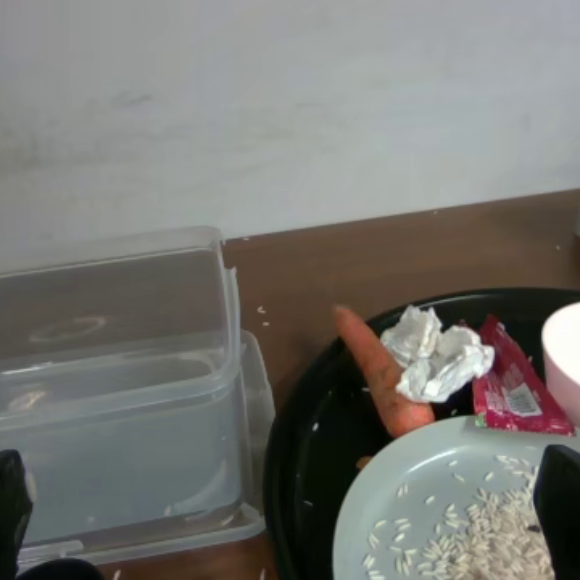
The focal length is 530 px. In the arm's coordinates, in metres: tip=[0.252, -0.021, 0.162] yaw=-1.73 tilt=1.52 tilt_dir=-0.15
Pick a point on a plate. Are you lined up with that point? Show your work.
Plate: at (463, 516)
Where the gripper would land if lowered straight down: below the image
Offset right in the image ~ 0.079 m
Offset up in the image ~ 0.115 m
Image right, in the arm's axes = (cos(yaw), sin(yaw)) = (cos(-1.73), sin(-1.73)) = (-0.159, -0.987)
Image up, in the arm's axes = (-sin(yaw), cos(yaw)) = (0.987, -0.159)
Move = offset right * image right + offset up * image up = 0.079 * (-0.159, -0.987) + 0.115 * (0.987, -0.159) = (0.101, -0.096) m
Goal = tip + move = (0.252, -0.021) + (0.101, -0.096) = (0.353, -0.117) m
Distance to move = sqrt(0.101**2 + (-0.096)**2) = 0.139 m
Lined up (within 0.02 m)? 0.139 >= 0.02, so no
